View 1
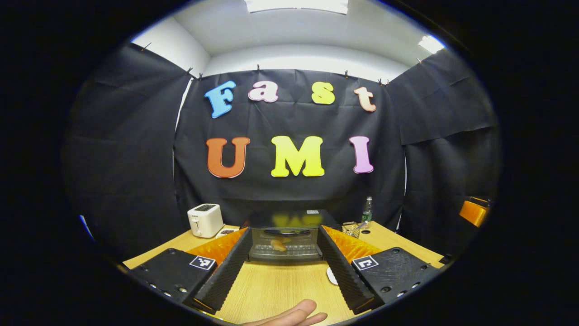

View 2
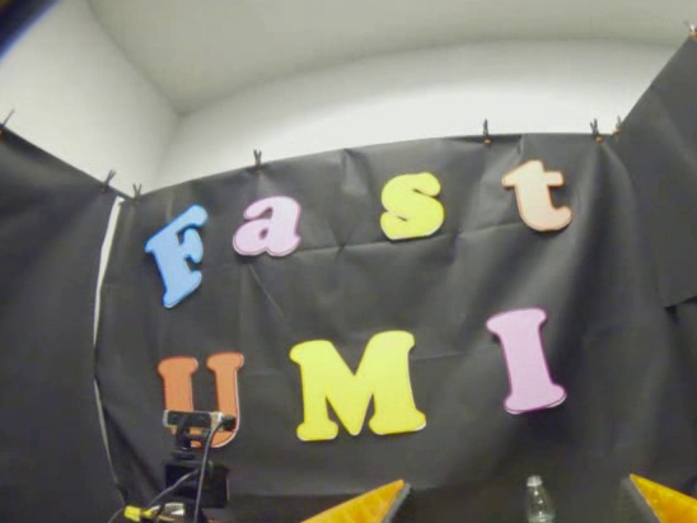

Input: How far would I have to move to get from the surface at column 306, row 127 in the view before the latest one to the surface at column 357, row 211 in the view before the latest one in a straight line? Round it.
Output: About 28 inches
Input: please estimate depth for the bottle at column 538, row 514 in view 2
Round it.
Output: About 22 inches
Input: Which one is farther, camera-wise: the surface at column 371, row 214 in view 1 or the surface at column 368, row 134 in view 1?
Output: The surface at column 368, row 134 in view 1
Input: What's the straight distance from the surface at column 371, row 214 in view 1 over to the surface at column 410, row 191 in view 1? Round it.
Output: About 19 inches
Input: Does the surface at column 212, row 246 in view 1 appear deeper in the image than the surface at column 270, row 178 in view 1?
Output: Nope
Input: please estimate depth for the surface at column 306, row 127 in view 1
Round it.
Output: About 35 inches
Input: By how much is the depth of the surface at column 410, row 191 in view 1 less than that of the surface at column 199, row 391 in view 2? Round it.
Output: 15 inches
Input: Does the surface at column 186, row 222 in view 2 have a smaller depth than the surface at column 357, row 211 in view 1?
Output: Nope
